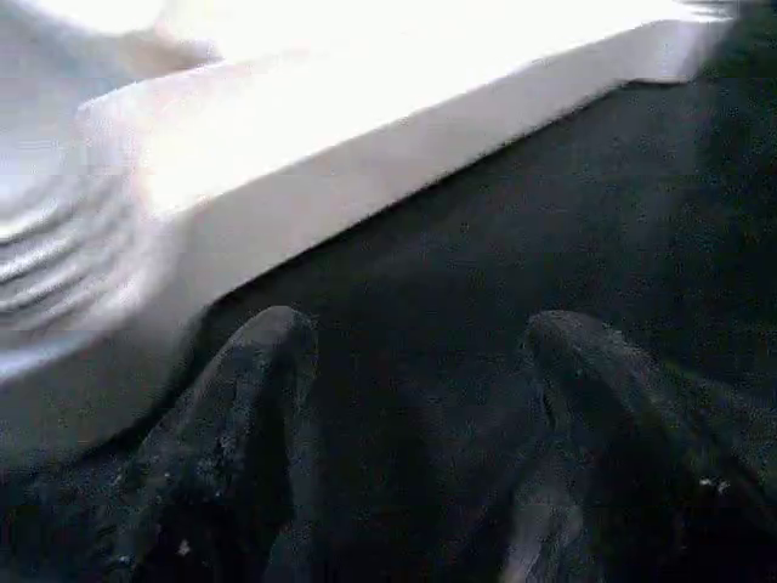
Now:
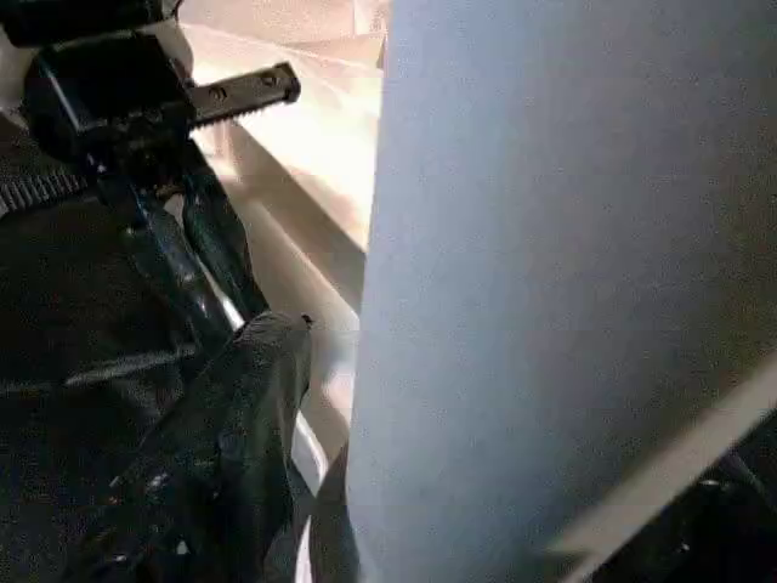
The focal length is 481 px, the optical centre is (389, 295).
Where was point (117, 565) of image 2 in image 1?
on the gripper
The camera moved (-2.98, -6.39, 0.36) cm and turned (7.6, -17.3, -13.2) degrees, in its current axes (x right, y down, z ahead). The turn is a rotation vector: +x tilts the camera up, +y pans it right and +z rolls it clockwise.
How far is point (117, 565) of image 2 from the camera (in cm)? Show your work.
Match in image 1: it moves with the camera, so can't triangulate
Depth by eye ~ 5.2 cm
